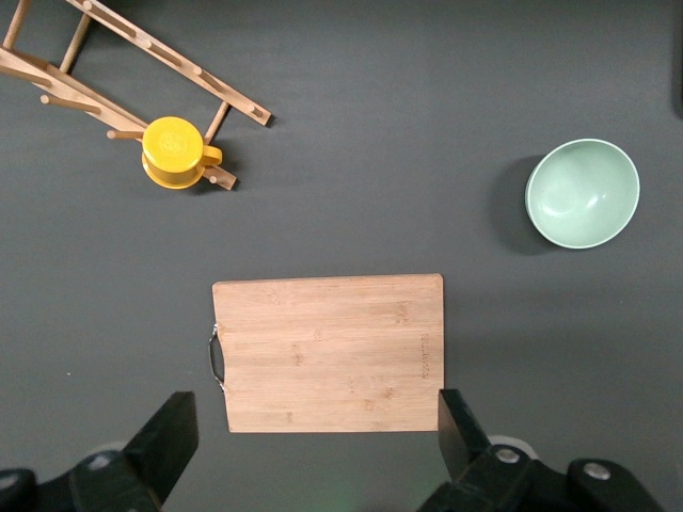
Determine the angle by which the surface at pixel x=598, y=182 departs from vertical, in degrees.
57 deg
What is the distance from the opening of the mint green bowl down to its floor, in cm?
3.9 cm
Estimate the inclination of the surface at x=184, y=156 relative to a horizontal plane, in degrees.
25 deg
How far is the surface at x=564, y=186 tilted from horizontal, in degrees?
4 deg
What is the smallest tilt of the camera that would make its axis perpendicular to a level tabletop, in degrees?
10 deg
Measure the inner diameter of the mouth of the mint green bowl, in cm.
12.1 cm
